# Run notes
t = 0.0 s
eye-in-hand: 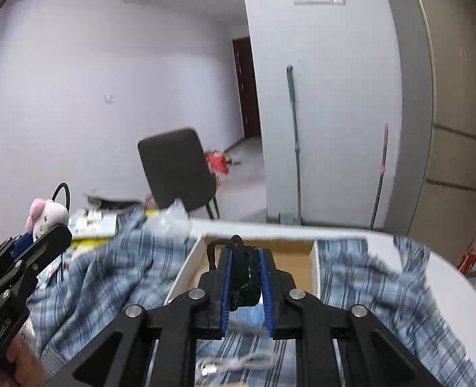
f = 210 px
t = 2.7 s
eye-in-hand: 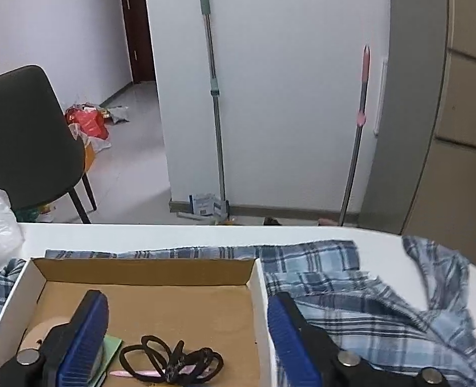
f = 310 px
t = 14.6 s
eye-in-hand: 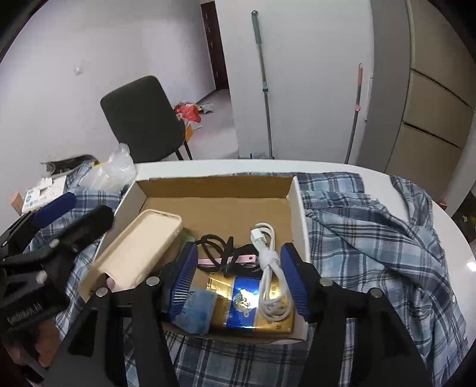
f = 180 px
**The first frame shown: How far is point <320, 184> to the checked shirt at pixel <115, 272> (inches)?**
about 52.4 inches

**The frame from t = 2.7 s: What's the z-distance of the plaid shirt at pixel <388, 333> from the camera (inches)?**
about 9.2 inches

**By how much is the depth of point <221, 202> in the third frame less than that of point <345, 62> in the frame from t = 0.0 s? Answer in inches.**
26.4 inches

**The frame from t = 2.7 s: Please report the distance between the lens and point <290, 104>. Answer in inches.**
about 48.6 inches

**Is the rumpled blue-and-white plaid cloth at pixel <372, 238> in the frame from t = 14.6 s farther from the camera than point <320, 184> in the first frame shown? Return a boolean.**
false

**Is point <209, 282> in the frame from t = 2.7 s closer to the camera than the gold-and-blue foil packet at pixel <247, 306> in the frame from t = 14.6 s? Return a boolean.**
false

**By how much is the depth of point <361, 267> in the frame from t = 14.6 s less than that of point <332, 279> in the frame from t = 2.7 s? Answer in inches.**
6.0 inches

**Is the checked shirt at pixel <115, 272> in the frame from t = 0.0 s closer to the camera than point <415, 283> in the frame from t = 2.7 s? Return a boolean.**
false

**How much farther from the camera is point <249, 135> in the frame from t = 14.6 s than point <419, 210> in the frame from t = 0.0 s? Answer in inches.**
23.9 inches

